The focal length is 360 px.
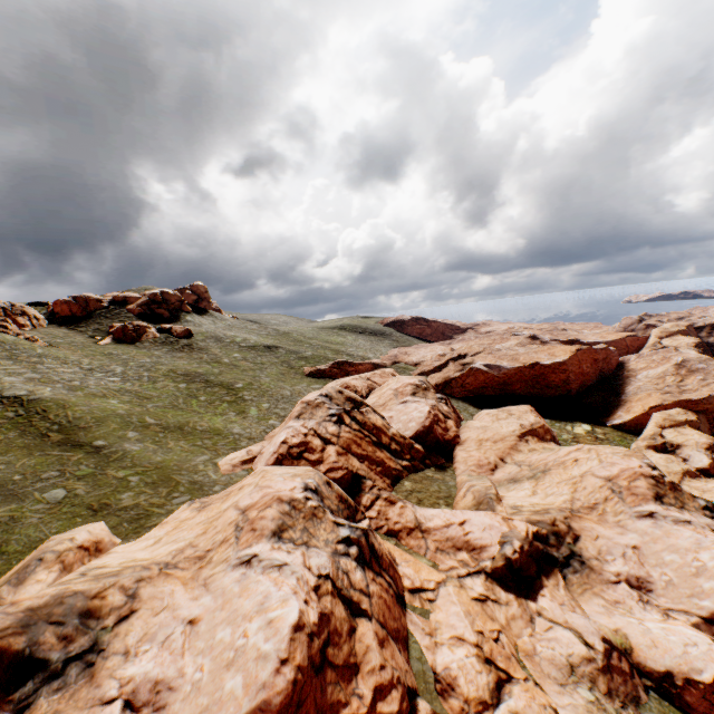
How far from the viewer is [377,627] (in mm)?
15891

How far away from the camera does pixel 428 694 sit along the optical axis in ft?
54.5

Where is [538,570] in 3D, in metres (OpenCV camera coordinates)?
(11.76, 13.86, 23.16)

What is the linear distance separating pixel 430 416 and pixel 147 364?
41349 mm

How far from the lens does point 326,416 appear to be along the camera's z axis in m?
34.1

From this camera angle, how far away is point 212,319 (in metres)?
78.6

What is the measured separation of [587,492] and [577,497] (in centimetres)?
90

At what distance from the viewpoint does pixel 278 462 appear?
28.5m

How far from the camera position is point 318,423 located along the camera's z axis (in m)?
32.7

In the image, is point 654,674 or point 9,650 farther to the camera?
point 654,674

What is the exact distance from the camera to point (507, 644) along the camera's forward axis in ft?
62.7

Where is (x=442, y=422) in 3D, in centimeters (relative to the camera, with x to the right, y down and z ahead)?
(1019, 779, 4262)

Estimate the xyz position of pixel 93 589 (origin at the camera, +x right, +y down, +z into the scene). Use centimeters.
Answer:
(-1188, 1048, 1608)

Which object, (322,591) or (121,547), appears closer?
(322,591)

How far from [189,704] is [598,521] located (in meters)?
27.9

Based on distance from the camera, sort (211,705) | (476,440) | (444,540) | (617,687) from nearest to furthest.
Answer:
(211,705) < (617,687) < (444,540) < (476,440)

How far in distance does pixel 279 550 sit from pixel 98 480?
18266mm

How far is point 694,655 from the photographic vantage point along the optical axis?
18.1 m

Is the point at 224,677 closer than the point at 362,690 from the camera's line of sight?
Yes

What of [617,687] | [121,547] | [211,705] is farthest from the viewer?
[121,547]

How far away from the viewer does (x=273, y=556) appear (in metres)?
16.5

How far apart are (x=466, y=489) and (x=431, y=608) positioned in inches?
470

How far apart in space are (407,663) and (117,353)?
56.2m
